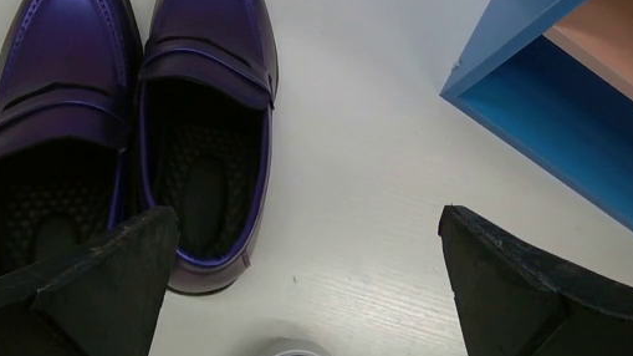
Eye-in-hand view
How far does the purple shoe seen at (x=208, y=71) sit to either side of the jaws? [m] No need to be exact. left 0.07 m
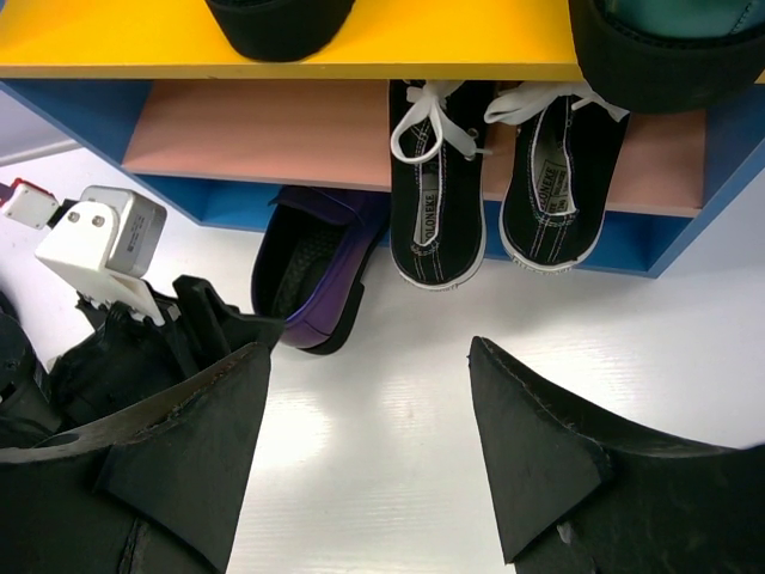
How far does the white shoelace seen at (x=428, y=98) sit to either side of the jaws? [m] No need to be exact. right 0.03 m
